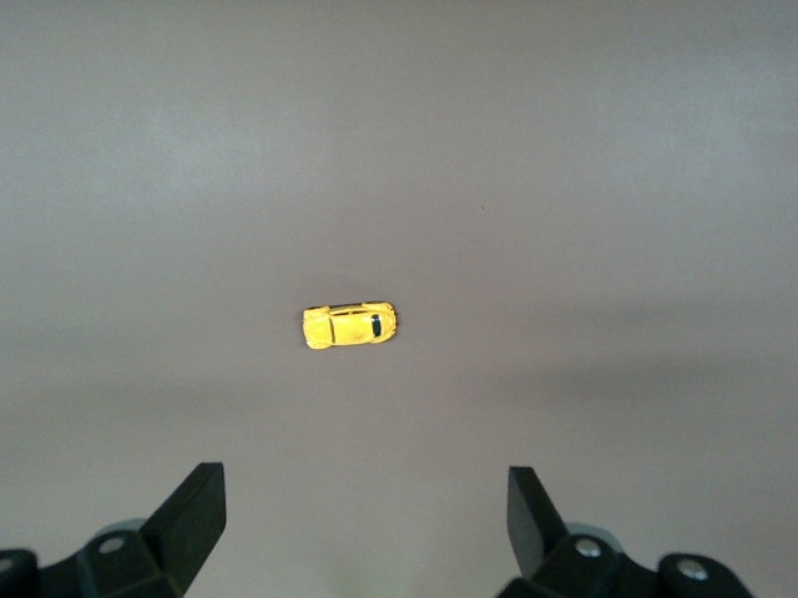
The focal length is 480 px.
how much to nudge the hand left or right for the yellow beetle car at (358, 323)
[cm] left: 3.4 centimetres
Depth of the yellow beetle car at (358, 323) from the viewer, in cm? 53.1 centimetres
